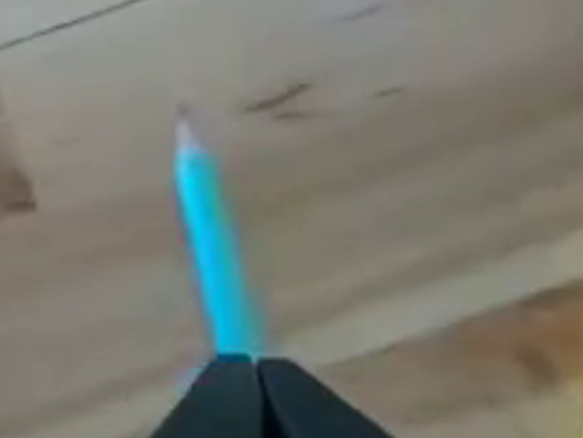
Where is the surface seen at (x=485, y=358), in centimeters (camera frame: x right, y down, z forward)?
(3.2, 2.4, 16.3)

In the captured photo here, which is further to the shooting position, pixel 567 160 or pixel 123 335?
pixel 567 160

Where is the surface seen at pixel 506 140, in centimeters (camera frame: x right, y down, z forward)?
(3.9, -1.4, 18.1)

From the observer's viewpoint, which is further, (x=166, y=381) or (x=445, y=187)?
(x=445, y=187)

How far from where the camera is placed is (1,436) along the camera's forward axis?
0.15 m

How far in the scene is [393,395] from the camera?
0.519ft

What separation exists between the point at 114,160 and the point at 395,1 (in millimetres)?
65

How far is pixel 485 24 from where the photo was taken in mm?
191

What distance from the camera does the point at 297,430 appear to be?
3.35 inches

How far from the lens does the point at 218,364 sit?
102mm

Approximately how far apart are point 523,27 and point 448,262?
53 mm

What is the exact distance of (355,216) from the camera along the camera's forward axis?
0.17 meters

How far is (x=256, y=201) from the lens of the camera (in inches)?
6.69

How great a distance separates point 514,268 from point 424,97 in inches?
1.44

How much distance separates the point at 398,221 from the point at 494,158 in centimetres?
2.3

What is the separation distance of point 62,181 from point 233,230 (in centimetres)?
3.2

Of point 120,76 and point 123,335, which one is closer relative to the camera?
point 123,335

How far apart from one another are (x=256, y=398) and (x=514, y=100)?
0.362 ft

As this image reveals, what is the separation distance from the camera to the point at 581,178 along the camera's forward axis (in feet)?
0.59

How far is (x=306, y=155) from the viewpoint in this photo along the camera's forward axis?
0.574 ft

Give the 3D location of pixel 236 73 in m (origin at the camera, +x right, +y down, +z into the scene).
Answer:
(-0.011, -0.028, 0.180)
